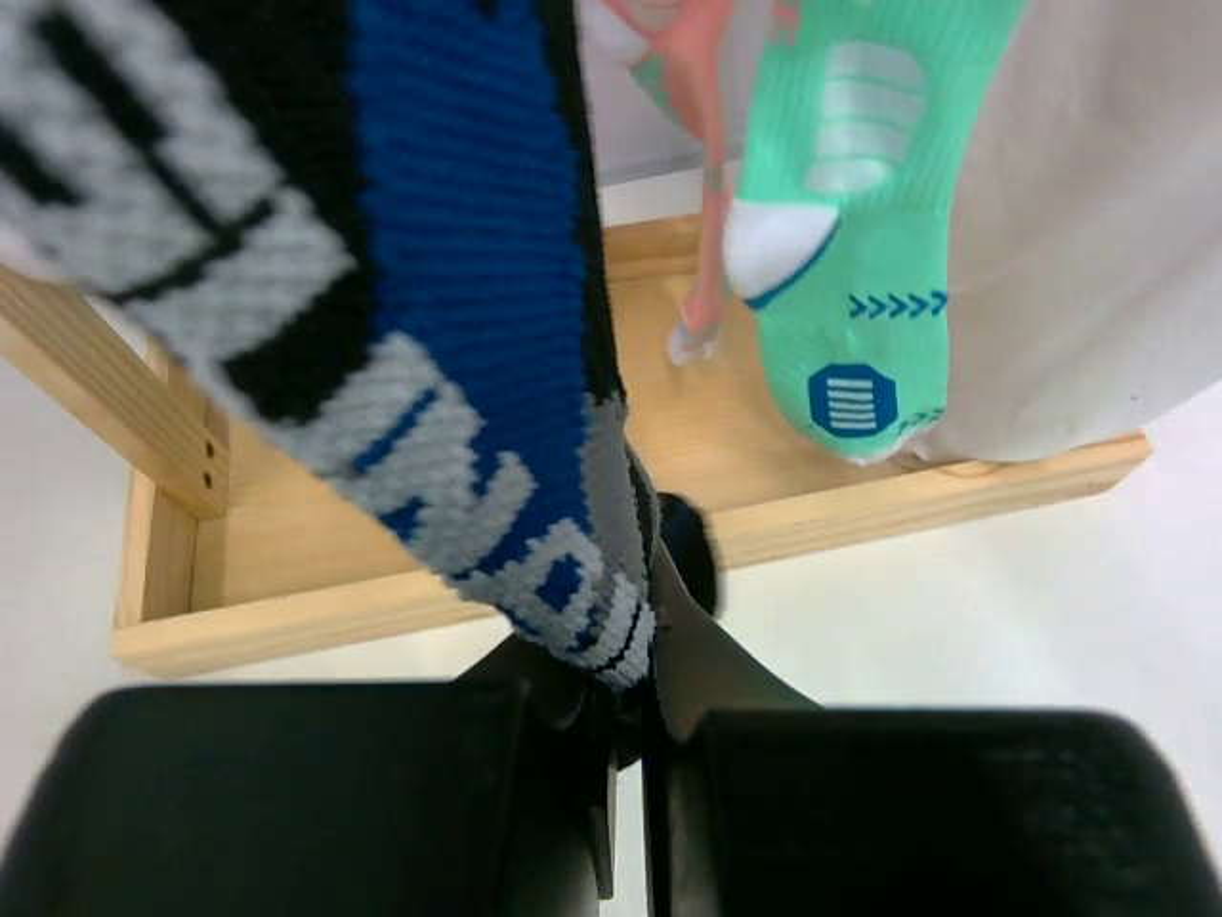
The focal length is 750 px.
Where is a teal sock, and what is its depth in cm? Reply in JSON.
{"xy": [871, 86], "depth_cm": 23.7}
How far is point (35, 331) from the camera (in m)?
0.310
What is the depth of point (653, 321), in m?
0.523
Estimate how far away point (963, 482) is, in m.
0.409
